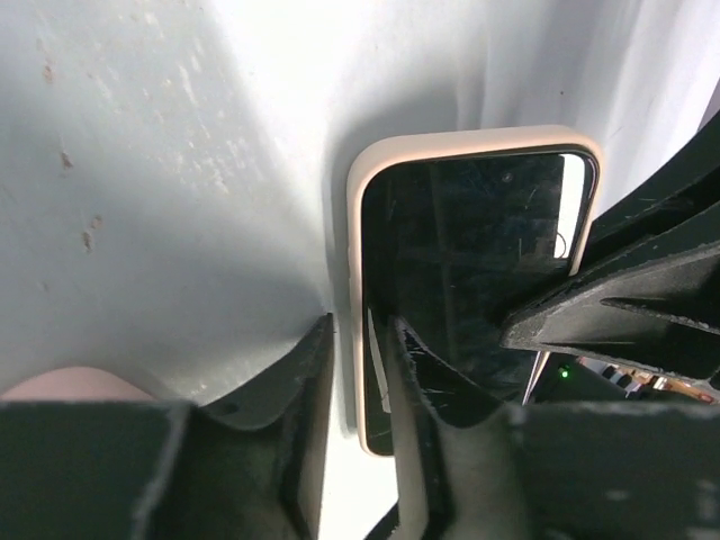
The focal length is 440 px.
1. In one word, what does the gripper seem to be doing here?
Grasping
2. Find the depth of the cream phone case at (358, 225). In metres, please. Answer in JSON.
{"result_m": 0.125}
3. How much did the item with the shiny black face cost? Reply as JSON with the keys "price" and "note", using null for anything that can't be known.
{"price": null, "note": "The photo doesn't show what it cost, so I can't tell."}
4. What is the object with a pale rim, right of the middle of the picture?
A phone in a case
